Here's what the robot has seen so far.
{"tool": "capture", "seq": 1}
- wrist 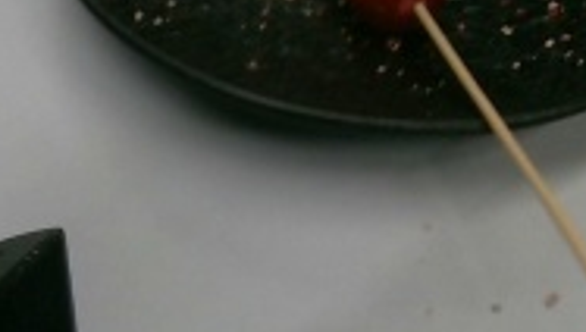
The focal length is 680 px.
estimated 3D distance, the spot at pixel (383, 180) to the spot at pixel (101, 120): 3 inches
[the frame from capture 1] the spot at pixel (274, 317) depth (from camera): 6 inches
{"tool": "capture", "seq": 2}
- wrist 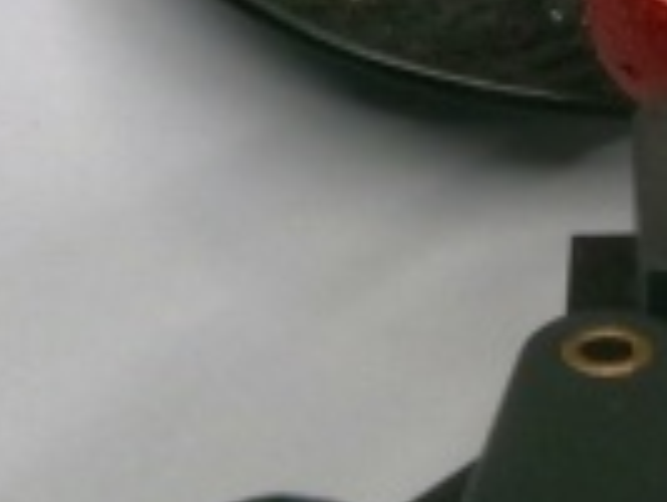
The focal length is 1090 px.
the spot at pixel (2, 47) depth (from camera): 8 inches
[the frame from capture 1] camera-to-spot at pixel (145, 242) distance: 7 inches
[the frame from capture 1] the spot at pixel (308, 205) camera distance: 7 inches
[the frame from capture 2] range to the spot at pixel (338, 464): 6 inches
